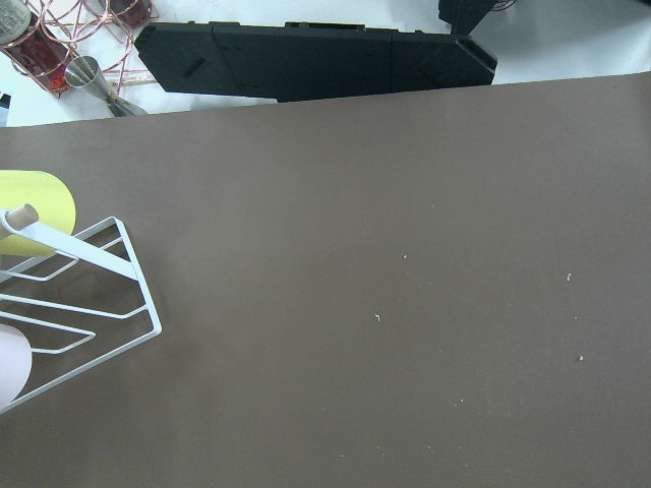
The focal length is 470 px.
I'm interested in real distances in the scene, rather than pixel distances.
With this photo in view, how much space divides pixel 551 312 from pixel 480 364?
7.9 cm

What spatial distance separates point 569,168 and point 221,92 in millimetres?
411

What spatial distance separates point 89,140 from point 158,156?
8.7 cm

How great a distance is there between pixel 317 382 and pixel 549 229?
25.8 centimetres

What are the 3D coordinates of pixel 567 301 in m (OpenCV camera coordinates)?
(0.215, 0.049, 0.423)

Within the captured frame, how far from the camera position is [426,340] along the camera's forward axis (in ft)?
1.405

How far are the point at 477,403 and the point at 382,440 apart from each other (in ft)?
0.289

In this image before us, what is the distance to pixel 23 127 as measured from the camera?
544 millimetres

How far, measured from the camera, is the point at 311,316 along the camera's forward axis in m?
0.446

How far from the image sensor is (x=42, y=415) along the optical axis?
451 millimetres

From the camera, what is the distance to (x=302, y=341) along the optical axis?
1.448 ft

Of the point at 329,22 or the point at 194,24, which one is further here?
the point at 329,22

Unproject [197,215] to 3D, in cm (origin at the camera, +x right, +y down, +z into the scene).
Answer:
(-13.2, -3.3, 48.9)

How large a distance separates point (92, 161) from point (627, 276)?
1.804ft

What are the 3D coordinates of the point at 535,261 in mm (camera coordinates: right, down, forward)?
(193, 14, 435)

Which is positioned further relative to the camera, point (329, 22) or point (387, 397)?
point (329, 22)

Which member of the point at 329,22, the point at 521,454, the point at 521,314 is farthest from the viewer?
the point at 329,22

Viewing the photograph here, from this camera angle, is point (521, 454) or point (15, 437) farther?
point (15, 437)

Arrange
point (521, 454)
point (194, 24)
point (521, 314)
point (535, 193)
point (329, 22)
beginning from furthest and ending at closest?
point (329, 22) > point (194, 24) > point (535, 193) > point (521, 314) > point (521, 454)

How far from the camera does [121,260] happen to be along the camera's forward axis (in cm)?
44.6

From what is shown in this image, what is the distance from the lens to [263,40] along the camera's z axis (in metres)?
0.487

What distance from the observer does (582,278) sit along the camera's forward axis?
42.6 cm

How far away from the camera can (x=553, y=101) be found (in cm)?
47.5
